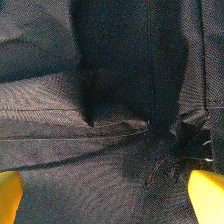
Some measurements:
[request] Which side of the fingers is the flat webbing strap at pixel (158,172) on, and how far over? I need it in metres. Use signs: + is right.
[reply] 0.037
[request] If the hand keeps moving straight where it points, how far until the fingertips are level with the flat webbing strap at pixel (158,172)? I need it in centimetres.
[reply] 2.8
